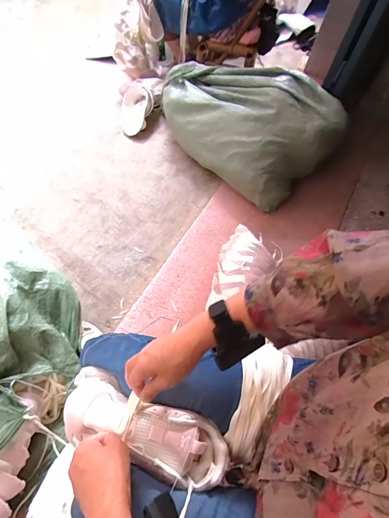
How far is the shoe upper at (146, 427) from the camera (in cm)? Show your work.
Edges: (65, 405), (228, 466)
True size ≈ 25.5 cm
Size in pixels = sqrt((228 - 65)^2 + (466 - 405)^2) = 174 px
Focal length ≈ 300 px
Distance = focal length * true size / size in pixels = 300 * 25.5 / 174 = 44.0 cm
